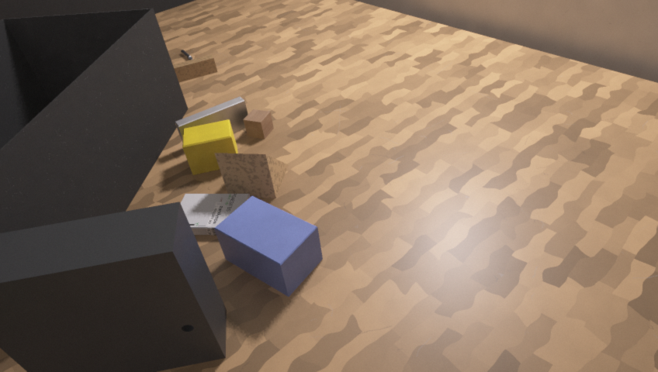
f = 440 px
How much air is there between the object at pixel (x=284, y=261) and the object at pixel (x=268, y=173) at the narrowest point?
4.3 cm

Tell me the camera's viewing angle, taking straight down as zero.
49 degrees

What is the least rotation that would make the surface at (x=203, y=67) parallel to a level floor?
90 degrees

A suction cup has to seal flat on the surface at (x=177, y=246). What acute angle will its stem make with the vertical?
89 degrees

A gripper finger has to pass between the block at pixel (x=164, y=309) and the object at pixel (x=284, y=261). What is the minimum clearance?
3.7 cm

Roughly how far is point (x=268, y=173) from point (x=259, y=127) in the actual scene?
11.7 cm

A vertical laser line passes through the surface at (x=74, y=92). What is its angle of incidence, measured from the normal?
90 degrees

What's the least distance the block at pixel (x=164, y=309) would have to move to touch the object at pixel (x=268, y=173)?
13.6 cm

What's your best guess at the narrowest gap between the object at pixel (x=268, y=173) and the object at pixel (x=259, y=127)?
4.9 cm

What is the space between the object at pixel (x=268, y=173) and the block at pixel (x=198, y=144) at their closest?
0.4 cm

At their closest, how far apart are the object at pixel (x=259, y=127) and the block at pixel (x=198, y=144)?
2.5 cm

